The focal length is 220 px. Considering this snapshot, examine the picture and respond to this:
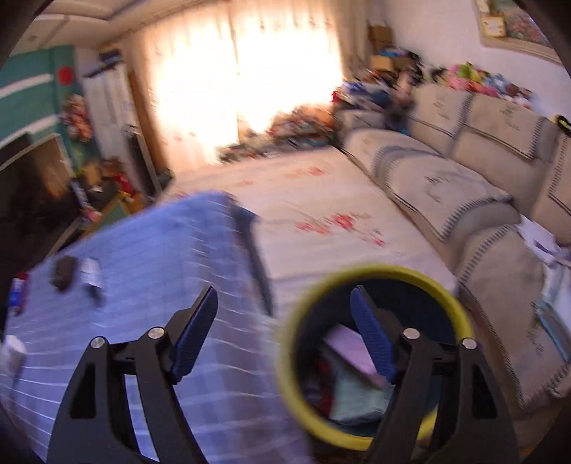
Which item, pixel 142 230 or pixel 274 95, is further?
pixel 274 95

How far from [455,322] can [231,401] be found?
0.245 m

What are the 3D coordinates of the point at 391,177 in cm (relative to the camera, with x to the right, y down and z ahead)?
(60.9, -31.7, 110.9)

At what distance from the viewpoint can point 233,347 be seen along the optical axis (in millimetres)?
187

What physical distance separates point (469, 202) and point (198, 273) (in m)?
0.945

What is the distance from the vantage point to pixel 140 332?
175 millimetres

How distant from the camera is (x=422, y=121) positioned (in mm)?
1346

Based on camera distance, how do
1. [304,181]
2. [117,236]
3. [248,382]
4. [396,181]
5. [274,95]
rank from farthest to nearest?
[274,95] → [304,181] → [396,181] → [117,236] → [248,382]

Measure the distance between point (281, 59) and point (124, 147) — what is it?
76.71 inches

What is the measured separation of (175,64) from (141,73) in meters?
0.456

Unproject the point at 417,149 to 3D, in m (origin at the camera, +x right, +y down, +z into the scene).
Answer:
(0.896, -0.562, 1.194)

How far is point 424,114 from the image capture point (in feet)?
4.332

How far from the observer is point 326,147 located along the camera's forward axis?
2148 millimetres

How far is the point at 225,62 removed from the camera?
1827 millimetres

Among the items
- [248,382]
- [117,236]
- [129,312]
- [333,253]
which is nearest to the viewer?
[248,382]

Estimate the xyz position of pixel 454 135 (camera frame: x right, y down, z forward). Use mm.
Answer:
(1167, -670, 1045)

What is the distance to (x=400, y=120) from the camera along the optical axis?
5.067ft

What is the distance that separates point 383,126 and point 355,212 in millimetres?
1026

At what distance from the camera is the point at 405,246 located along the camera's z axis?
2.979 feet

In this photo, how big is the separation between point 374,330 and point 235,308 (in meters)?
0.186

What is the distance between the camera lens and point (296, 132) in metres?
2.152

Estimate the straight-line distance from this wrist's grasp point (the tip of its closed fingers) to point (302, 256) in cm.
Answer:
83.9

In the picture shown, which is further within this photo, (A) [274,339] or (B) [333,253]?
(B) [333,253]

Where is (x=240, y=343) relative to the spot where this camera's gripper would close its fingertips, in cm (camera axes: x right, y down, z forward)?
(-4.4, 7.2, 6.5)

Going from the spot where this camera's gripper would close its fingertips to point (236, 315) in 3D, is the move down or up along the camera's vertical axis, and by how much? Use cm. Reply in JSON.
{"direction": "down", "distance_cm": 5.3}

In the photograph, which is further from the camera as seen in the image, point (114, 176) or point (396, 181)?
point (114, 176)

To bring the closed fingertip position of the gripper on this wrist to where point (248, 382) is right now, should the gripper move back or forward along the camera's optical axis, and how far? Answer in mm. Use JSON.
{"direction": "forward", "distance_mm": 31}
